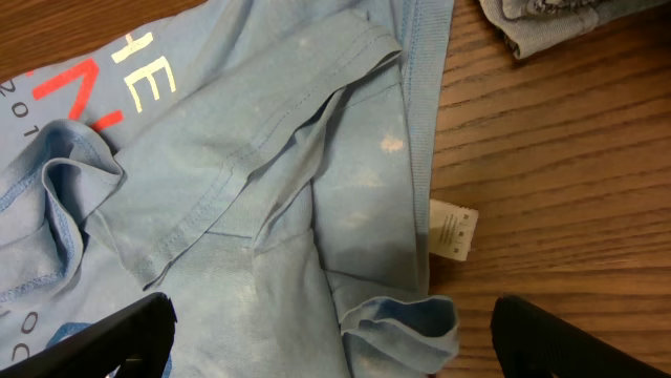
distance, fingertips to the small white tag: 3.8 in.
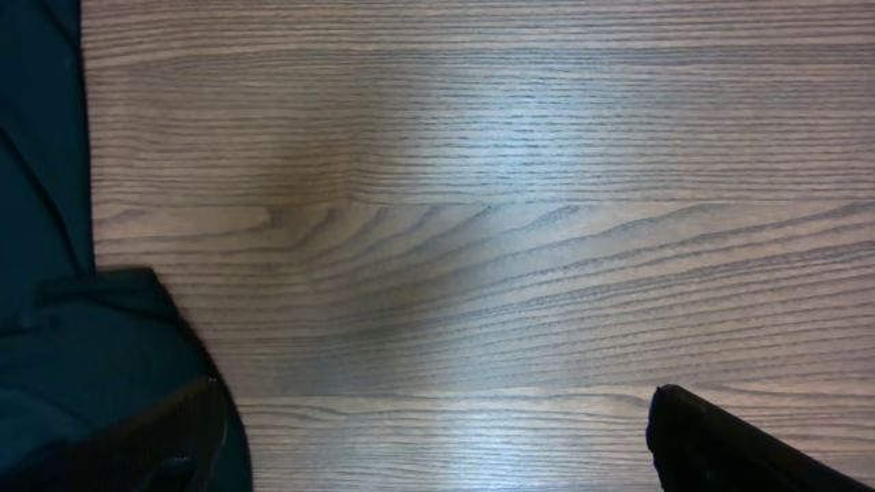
distance, fingertips to the black garment at (101,350): 10.4 in.
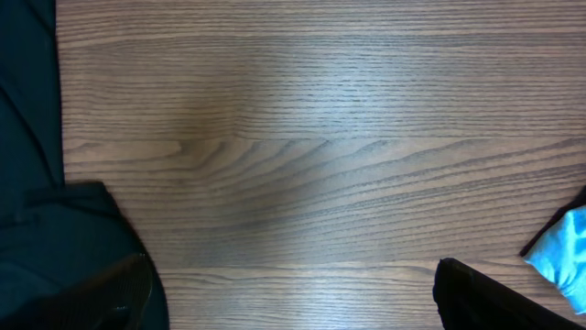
distance, fingertips to the black garment at (68,236): 10.5 in.
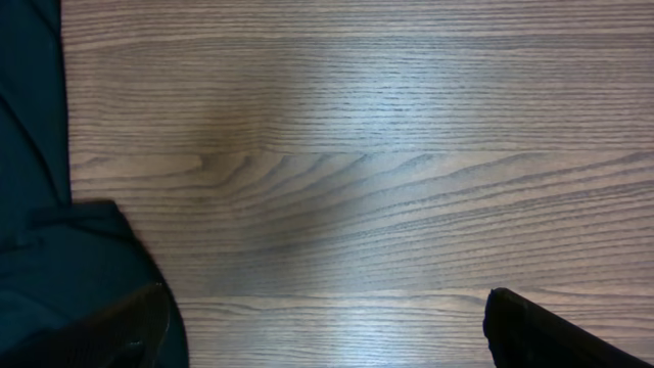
distance, fingertips to the black garment at (76,262): 10.4 in.
